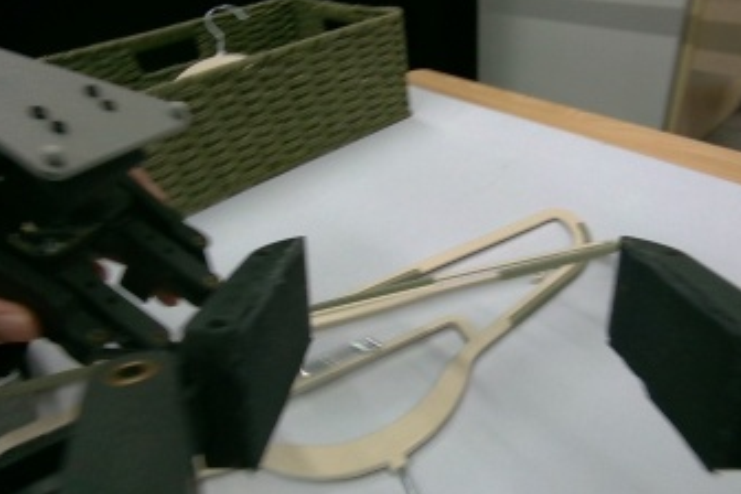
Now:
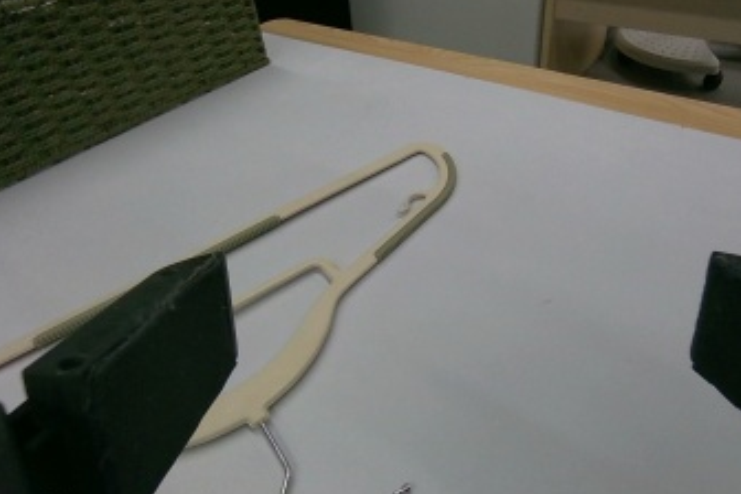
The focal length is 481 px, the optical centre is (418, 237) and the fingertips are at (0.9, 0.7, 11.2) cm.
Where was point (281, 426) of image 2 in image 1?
[416, 476]
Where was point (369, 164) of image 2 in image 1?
[506, 226]
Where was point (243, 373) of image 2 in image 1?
[386, 416]
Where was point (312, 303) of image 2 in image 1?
[449, 359]
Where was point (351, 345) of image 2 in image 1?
[484, 407]
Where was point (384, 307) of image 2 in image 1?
[517, 374]
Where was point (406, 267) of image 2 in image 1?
[538, 337]
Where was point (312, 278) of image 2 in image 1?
[449, 335]
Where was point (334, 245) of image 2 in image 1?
[471, 305]
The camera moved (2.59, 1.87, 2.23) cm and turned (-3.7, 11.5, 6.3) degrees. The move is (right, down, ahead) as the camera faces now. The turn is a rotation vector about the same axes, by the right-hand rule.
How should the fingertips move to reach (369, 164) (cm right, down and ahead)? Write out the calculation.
Same point in image 1: (506, 226)
Lens distortion: small
Without the rotation = (506, 226) rotated by (3.7, -11.5, -6.3) degrees = (405, 191)
Shift in x = 405 - 369 = 36 px
Pixels from centre = 405 - 418 = -13 px
Depth = (focal length · move right - pixels from centre · move ahead) / shift = (481 · 2.59 - (-13) · 2.23) / 36 = (1245.79 - (-28.99)) / 36 = 1274.78 / 36 = 35.4 cm
Right of the camera = (x - centre x) · depth / focal length = (369 - 418) · 35.4 / 481 = -3.6 cm
Down from the camera = (y - centre y) · depth / focal length = (164 - 237) · 35.4 / 481 = -5.4 cm
From the fingertips = (right, down, depth) - fingertips = (-3.6, -5.4, 35.4) - (0.9, 0.7, 11.2) = (-4.5, -6.1, 24.2) cm
Would the fingertips close on that exact spot? no
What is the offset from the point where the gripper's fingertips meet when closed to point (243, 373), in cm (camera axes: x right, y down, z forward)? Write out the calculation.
Same point in image 1: (386, 416)
Lens distortion: small
Without the rotation = (386, 416) rotated by (3.7, -11.5, -6.3) degrees = (307, 394)
Shift in x = 307 - 243 = 64 px
Pixels from centre = 307 - 418 = -111 px
Depth = (focal length · move right - pixels from centre · move ahead) / shift = (481 · 2.59 - (-111) · 2.23) / 64 = (1245.79 - (-247.53)) / 64 = 1493.32 / 64 = 23.3 cm
Right of the camera = (x - centre x) · depth / focal length = (243 - 418) · 23.3 / 481 = -8.5 cm
Down from the camera = (y - centre y) · depth / focal length = (373 - 237) · 23.3 / 481 = 6.6 cm
From the fingertips = (right, down, depth) - fingertips = (-8.5, 6.6, 23.3) - (0.9, 0.7, 11.2) = (-9.4, 5.9, 12.1) cm
Would the fingertips close on that exact spot? no
